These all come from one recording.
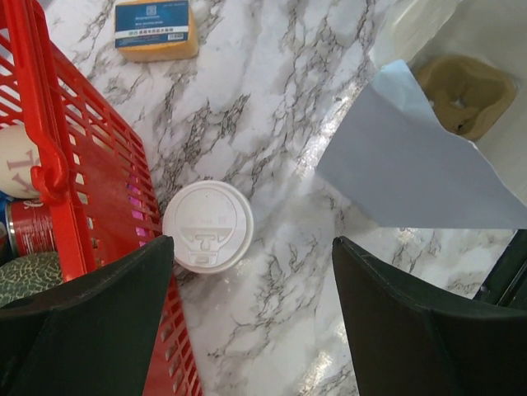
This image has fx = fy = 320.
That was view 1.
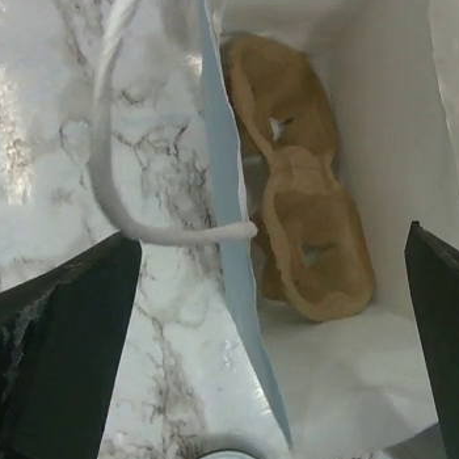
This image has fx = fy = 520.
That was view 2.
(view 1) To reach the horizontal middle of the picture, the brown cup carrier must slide left.
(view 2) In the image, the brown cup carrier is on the right.
